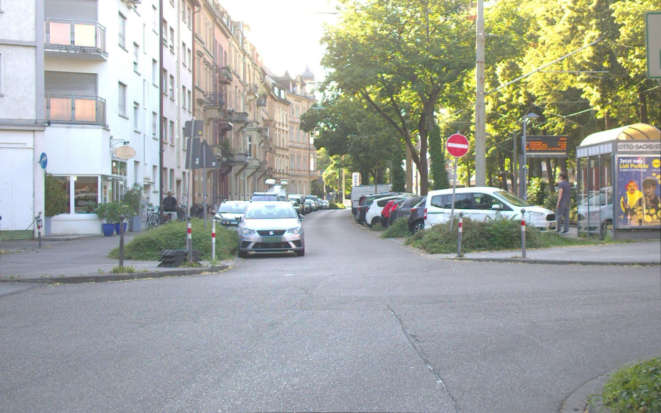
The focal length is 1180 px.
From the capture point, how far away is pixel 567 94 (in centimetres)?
6521

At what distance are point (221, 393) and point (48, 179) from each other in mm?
34722

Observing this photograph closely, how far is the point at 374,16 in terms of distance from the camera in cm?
5179

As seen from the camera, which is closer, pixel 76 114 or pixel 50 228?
pixel 50 228

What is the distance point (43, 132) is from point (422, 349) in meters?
33.1

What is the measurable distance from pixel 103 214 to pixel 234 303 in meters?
31.2

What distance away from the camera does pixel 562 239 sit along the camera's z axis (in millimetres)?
31608

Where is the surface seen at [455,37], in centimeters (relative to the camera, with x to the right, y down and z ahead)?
(553, -711, 5113)

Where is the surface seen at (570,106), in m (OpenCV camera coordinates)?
(15.07, -5.95, 73.49)

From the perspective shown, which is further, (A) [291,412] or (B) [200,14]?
(B) [200,14]

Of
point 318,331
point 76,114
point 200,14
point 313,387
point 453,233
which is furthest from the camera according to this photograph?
point 200,14

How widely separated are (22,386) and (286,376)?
2.05 m

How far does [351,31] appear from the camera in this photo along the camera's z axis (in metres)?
52.4

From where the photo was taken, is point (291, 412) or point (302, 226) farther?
point (302, 226)

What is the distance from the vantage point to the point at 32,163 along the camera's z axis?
4171 cm

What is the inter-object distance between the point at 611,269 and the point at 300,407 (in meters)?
13.9

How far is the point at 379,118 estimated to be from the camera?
72.8 meters

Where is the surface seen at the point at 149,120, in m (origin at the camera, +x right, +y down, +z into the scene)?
(-8.54, -3.88, 56.29)

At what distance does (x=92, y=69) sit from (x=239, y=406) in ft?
133

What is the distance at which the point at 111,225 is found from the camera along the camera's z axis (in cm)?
4598

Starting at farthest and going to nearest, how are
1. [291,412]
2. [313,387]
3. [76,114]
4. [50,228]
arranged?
[76,114]
[50,228]
[313,387]
[291,412]

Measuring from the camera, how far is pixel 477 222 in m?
29.9

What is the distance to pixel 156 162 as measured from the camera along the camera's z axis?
195 ft
